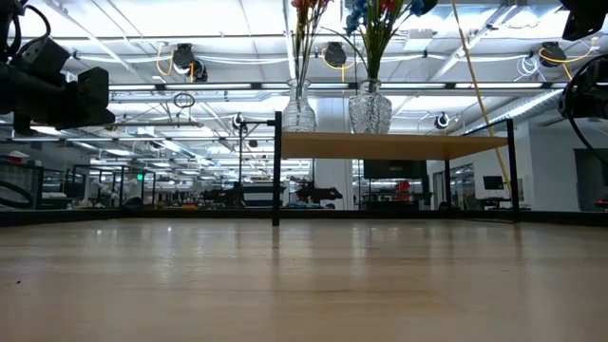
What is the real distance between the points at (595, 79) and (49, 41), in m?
0.84
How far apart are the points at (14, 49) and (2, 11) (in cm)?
8.5
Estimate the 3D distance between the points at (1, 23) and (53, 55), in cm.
6.4
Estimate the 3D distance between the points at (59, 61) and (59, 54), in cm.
1.0
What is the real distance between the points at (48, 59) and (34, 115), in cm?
7.8
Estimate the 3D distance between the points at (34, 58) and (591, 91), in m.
0.88
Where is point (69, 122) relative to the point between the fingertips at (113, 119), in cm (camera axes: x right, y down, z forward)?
-3.2, 1.3, -5.5
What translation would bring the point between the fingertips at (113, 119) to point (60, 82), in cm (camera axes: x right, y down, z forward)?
-1.3, -3.4, -9.7
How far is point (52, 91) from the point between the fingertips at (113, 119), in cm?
11.0
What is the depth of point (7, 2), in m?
0.36
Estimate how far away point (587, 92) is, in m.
0.55
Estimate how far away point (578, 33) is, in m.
0.38
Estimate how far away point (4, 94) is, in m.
0.37
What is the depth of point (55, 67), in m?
0.42
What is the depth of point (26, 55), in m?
0.42
